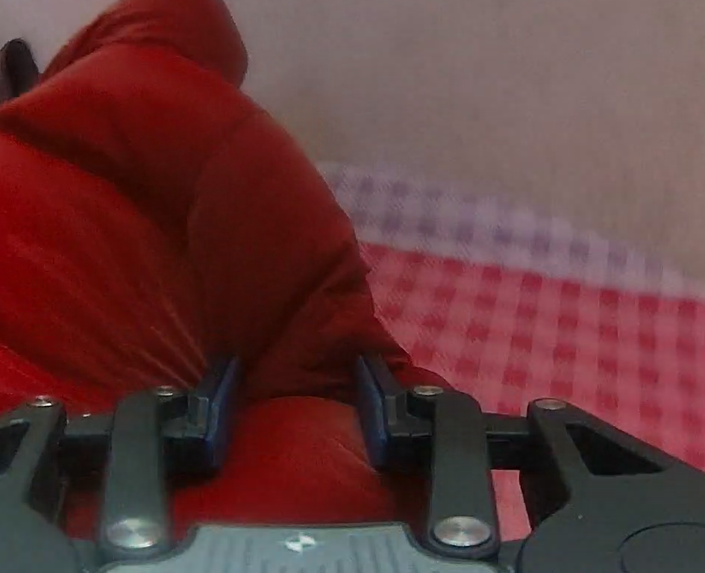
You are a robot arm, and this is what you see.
[request] Checking: how far is the pink checked bed cover located at x=641, y=336 from my camera right now? Roughly is fine. Say it as you would aloud.
[reply] Two hundred eighty-two millimetres.
[request] What distance separates the spot at pixel x=427, y=145 from the camera? Roughly is fine. Say it as you would aloud.
[reply] Three hundred fifty-six millimetres.
[request] How far is the spot at pixel x=529, y=257 from me, looking through this camera? Roughly is fine. Say it as you would aloud.
[reply] Three hundred thirty-one millimetres.
[request] The spot at pixel x=581, y=484 from the spot at pixel x=529, y=257, distance? Roughly is fine. Say it as you would aloud.
[reply] Two hundred seventy-three millimetres.
[request] Distance of the spot at pixel x=497, y=256 from the lens? Roughly is fine. Say it as you would aloud.
[reply] Three hundred thirty-seven millimetres.
[request] How far away from the viewer does the spot at pixel x=6, y=4 sit? Roughly is fine. Say it as you would aloud.
[reply] Five hundred six millimetres.
